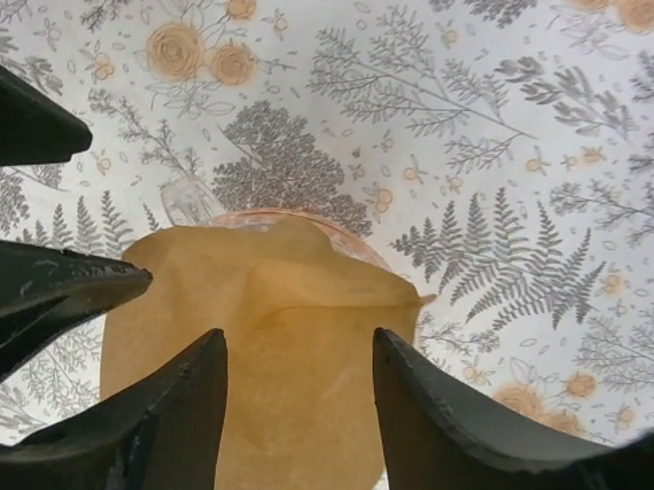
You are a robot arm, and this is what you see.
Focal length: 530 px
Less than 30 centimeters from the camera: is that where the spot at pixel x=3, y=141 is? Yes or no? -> yes
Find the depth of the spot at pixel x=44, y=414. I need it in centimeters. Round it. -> It's about 39 centimeters away.
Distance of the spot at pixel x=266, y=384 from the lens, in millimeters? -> Roughly 210 millimeters.
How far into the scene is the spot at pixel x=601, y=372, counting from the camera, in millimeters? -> Around 405 millimeters.
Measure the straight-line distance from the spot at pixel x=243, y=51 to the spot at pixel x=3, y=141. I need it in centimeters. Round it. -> Around 24 centimeters, point to point.
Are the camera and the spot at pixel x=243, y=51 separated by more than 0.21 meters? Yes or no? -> yes
